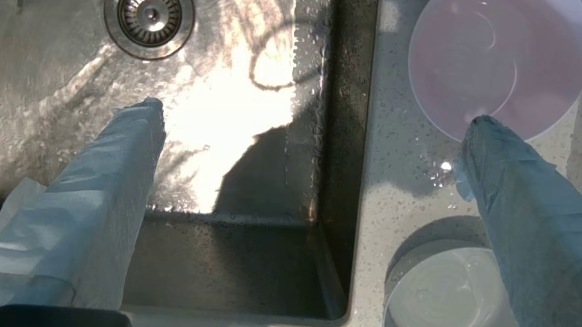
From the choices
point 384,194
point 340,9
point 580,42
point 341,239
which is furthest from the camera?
point 340,9

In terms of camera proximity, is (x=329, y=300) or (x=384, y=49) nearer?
(x=384, y=49)

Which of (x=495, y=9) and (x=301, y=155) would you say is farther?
(x=301, y=155)

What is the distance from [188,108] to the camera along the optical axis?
542mm

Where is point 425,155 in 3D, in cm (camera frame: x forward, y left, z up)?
(33.2, -10.5, 0.6)

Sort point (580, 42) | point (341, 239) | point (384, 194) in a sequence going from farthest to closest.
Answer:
point (341, 239)
point (384, 194)
point (580, 42)

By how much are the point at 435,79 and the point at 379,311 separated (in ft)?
0.641

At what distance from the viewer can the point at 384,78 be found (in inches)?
12.66

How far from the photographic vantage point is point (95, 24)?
524 mm

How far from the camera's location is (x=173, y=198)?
56.1 centimetres

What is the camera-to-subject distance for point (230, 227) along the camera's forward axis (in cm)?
54.9

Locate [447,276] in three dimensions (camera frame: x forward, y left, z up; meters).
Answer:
(0.347, -0.127, -0.091)

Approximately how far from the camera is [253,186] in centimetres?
55.6

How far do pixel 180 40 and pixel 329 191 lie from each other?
0.270 meters

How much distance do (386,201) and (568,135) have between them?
14.9 cm

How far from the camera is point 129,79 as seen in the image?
537 mm

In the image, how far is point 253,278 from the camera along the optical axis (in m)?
0.438

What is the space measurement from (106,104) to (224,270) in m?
0.276

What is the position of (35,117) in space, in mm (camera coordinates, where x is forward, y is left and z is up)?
(543, 343, 62)

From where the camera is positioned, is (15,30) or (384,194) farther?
(15,30)

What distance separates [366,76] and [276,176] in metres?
0.244

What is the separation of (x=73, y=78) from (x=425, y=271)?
48.3 centimetres

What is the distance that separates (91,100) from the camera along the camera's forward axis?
1.778ft
